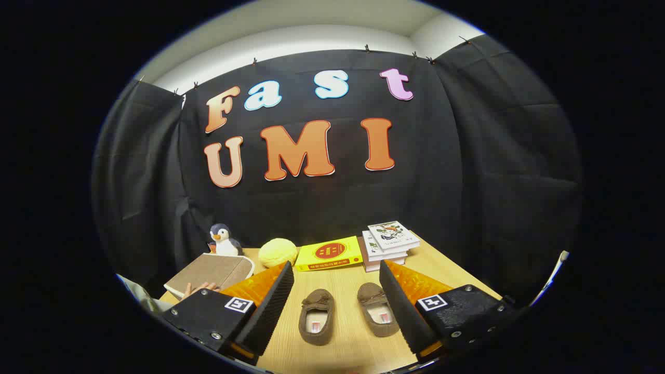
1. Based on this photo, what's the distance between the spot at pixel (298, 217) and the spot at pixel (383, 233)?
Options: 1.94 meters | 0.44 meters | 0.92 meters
0.44 meters
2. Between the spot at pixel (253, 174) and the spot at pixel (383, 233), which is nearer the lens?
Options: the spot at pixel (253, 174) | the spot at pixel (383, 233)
the spot at pixel (383, 233)
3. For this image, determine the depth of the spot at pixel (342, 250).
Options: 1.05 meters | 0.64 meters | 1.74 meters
0.64 meters
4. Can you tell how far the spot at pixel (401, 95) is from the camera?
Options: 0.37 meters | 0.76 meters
0.76 meters
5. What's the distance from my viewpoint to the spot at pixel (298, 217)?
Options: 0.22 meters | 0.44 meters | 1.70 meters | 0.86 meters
0.86 meters
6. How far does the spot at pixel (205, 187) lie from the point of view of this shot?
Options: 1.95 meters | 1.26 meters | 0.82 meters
0.82 meters
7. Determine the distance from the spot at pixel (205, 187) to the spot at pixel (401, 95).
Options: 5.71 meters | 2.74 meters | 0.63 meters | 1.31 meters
1.31 meters
